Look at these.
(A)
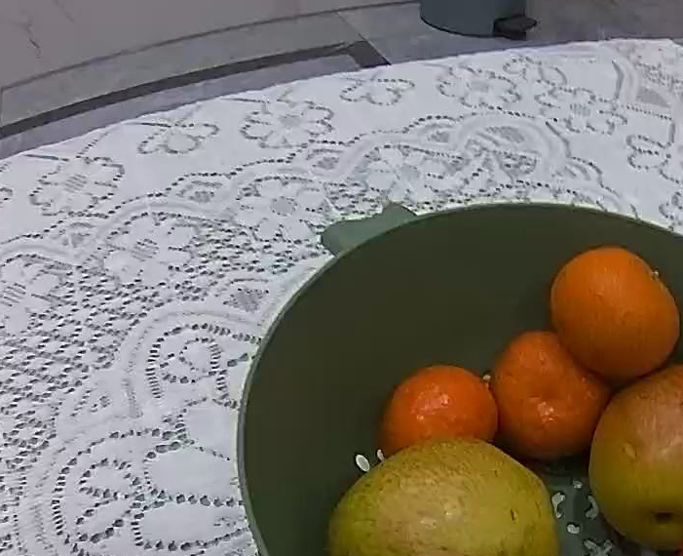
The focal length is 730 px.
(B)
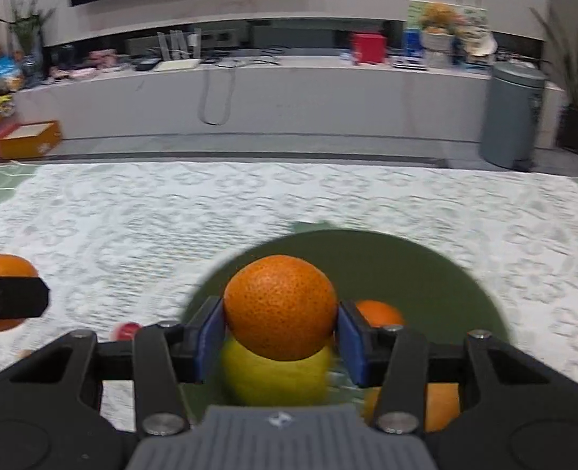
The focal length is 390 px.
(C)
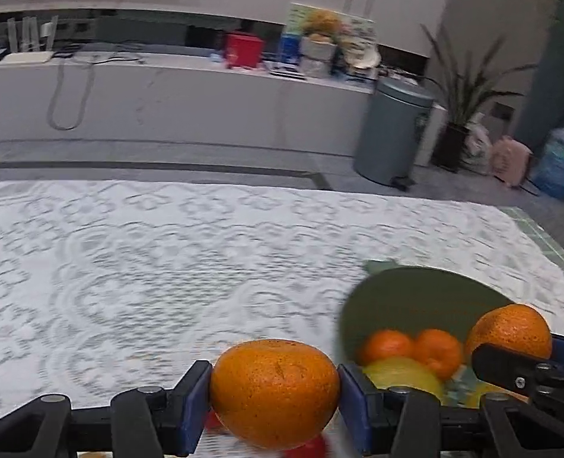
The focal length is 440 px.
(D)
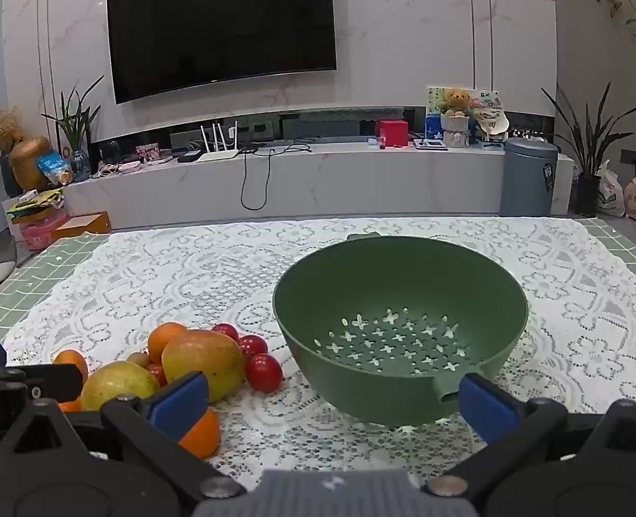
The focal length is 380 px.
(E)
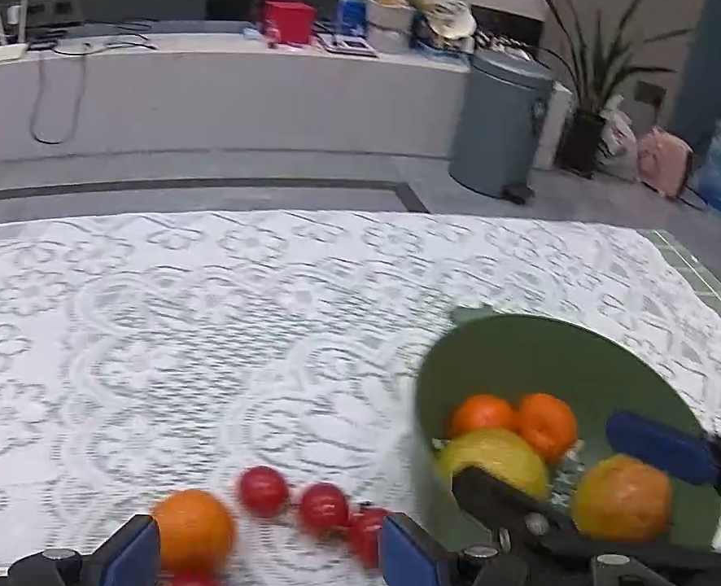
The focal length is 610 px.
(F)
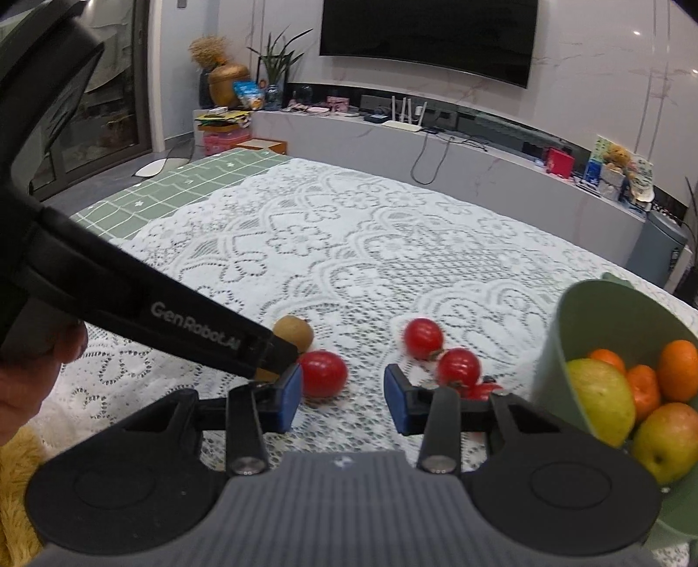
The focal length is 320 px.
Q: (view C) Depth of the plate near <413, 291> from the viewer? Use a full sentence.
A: The z-distance from the camera to the plate near <413, 291> is 0.349 m.
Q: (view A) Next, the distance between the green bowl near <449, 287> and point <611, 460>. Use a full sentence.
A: Measured in 3D, the distance from the green bowl near <449, 287> to point <611, 460> is 0.085 m.
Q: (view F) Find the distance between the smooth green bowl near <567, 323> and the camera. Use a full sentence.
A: The camera sees the smooth green bowl near <567, 323> at a depth of 0.179 m.
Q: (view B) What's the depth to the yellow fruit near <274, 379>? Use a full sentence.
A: Seen from the camera, the yellow fruit near <274, 379> lies at a depth of 0.225 m.
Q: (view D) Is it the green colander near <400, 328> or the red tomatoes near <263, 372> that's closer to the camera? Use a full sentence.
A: Between the red tomatoes near <263, 372> and the green colander near <400, 328>, the nearer to the camera turns out to be the red tomatoes.
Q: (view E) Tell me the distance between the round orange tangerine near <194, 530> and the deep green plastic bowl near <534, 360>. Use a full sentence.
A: The deep green plastic bowl near <534, 360> lies at a distance from the round orange tangerine near <194, 530> of about 0.246 m.
